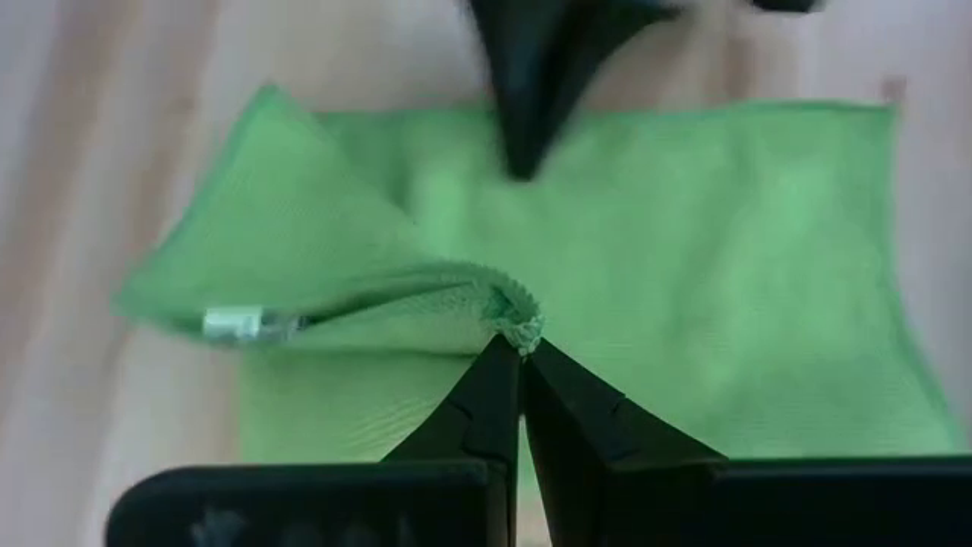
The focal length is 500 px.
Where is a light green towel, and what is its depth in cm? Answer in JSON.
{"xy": [690, 240], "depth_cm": 20.2}
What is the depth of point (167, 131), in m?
0.219
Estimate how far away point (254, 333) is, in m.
0.195
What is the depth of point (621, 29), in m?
0.167
